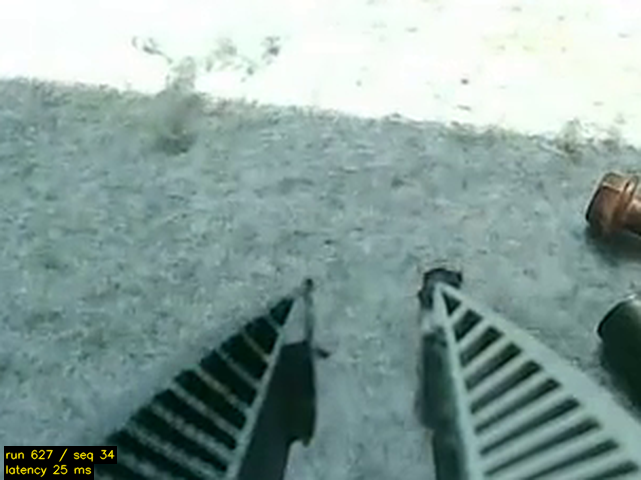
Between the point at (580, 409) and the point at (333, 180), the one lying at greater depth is the point at (333, 180).
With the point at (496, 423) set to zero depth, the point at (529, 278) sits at 160 millimeters.
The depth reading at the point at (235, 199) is 277 millimeters.
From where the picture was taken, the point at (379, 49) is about 321 millimeters away.
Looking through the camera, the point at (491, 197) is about 279 millimeters away.
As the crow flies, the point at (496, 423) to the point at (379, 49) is 236 millimeters.
